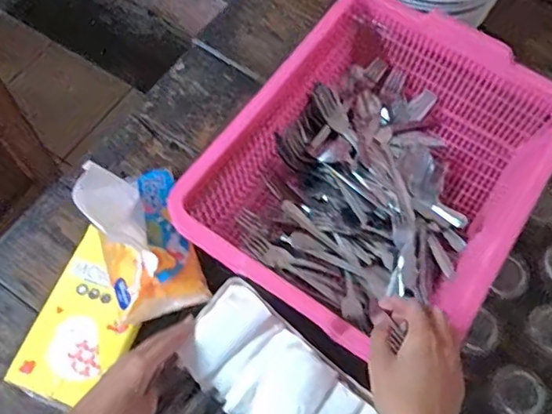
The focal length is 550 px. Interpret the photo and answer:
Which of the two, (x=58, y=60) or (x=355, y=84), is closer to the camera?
(x=355, y=84)

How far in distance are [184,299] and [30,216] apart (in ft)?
0.753

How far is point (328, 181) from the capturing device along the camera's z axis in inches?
25.90

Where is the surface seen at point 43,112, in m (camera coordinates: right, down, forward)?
(-0.695, -0.283, 1.656)

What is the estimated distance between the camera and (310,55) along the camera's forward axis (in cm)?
64.6

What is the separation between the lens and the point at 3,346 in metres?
0.605

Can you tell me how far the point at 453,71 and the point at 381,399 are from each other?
44.9 centimetres

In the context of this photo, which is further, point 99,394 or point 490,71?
point 490,71

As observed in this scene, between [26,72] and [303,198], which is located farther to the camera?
[26,72]

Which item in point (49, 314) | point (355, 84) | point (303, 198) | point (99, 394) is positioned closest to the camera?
point (99, 394)

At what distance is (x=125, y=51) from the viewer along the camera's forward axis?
177.0 cm

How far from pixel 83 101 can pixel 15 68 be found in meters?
0.205

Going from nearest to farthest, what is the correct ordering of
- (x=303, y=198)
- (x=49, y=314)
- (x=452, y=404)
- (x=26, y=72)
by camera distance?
(x=452, y=404) → (x=49, y=314) → (x=303, y=198) → (x=26, y=72)

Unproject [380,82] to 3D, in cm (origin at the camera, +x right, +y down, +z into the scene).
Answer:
(13.9, -16.5, 73.5)

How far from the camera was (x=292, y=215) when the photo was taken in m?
0.626

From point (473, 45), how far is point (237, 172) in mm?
328

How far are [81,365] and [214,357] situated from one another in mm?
143

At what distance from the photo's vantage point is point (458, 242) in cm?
64.3

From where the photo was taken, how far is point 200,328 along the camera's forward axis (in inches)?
21.97

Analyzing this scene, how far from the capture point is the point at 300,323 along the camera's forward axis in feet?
1.892

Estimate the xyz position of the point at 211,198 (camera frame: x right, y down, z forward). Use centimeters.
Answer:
(-7.2, -0.9, 61.9)

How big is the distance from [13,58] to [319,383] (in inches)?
57.14

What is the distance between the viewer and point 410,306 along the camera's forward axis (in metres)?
0.471
